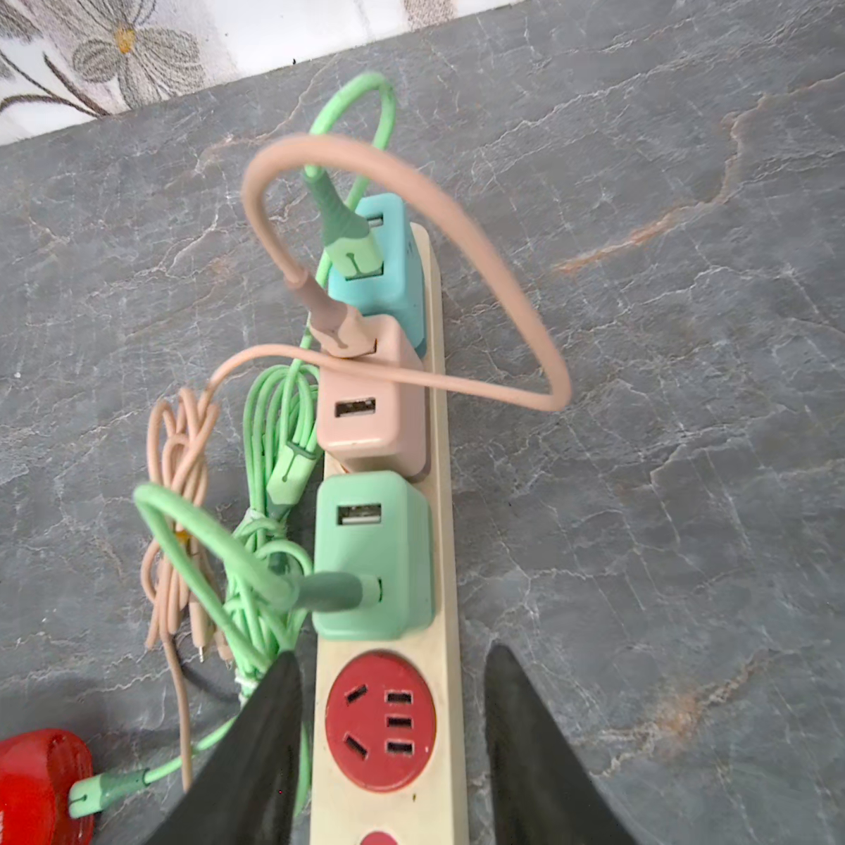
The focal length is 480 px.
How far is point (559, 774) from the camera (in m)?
0.065
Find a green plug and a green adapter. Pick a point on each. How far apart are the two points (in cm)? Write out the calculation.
Green plug: pixel (352, 248), depth ≈ 14.1 cm
Green adapter: pixel (370, 508), depth ≈ 14.6 cm
Gap across the image ≈ 7.3 cm
Depth gap = 14.6 − 14.1 = 0.5 cm
Total distance = √(gap across the image² + depth gap²) = √(7.3² + 0.5²) = 7.3 cm
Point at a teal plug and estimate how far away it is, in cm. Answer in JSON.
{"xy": [389, 291], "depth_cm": 14.9}
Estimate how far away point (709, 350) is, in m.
0.189
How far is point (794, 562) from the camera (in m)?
0.160
